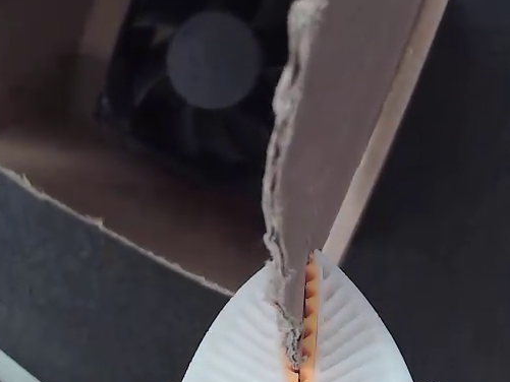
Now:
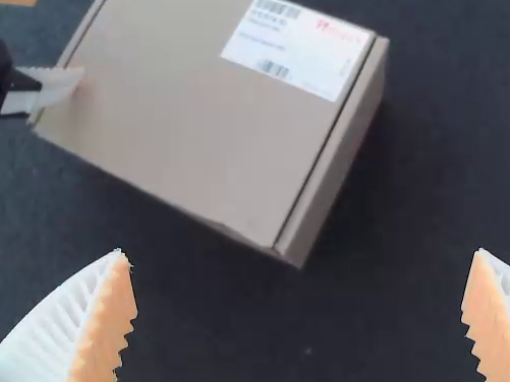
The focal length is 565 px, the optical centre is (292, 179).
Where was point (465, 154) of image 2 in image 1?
out of view
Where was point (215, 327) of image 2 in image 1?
hidden
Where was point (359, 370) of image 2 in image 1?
out of view
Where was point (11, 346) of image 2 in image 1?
on the gripper
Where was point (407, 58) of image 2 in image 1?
out of view
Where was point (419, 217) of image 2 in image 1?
[504, 211]
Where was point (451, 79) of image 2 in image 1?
out of view
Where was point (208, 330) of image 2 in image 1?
hidden
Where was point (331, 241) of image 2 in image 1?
[380, 234]
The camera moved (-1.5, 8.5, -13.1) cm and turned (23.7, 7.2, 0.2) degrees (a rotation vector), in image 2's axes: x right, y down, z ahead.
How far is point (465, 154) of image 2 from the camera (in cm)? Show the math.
Same point in image 1: out of view, so can't triangulate
Estimated depth ≈ 35.9 cm
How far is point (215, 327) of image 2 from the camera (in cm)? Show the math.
Same point in image 1: hidden, so can't triangulate
Estimated depth ≈ 34.9 cm
